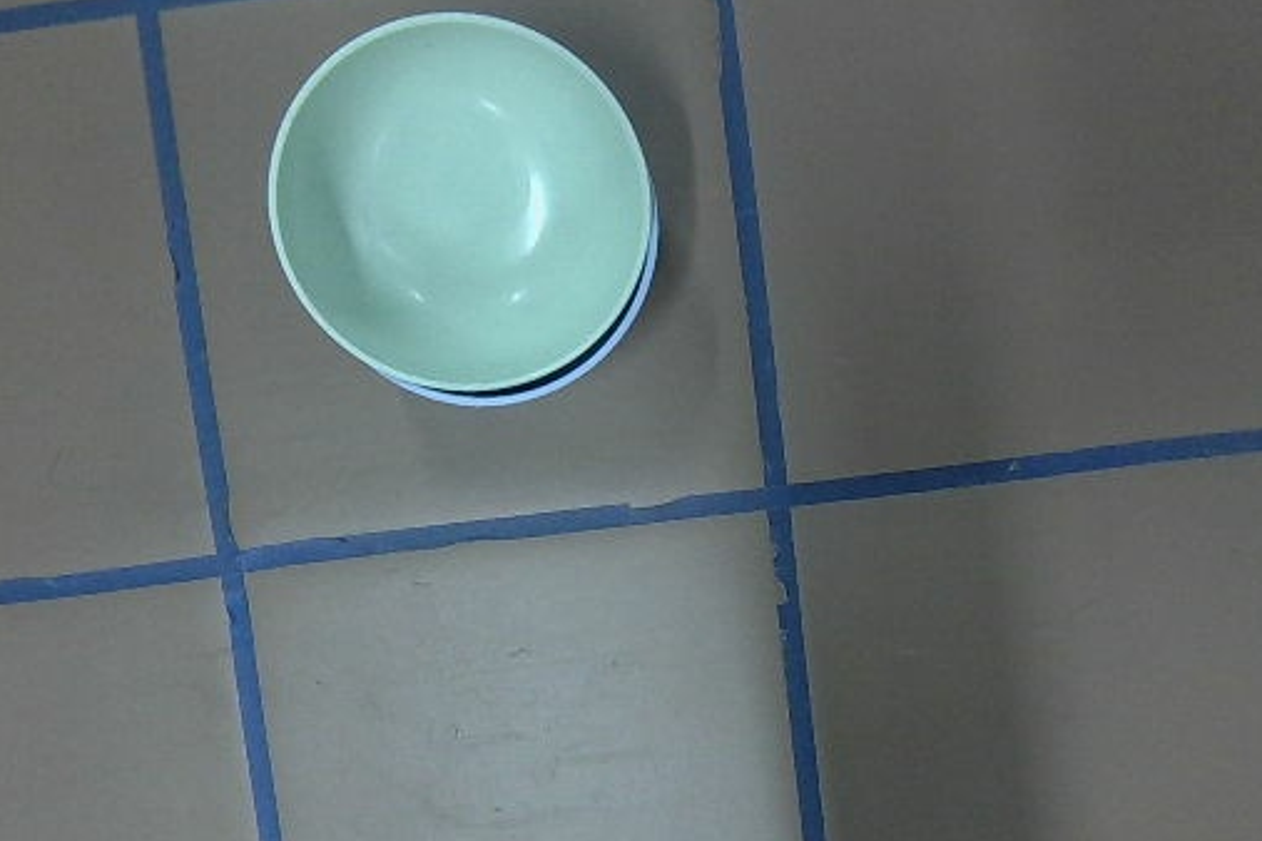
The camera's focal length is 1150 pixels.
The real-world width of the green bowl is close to 14 centimetres.
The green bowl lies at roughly 48 centimetres from the camera.
